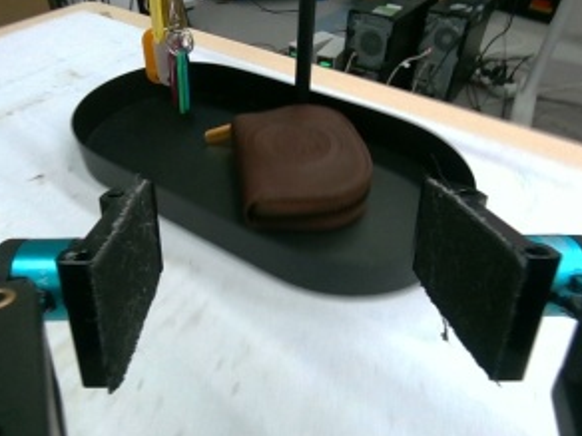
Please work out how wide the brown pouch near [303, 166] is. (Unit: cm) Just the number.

8.2

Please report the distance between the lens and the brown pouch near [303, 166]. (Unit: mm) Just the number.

265

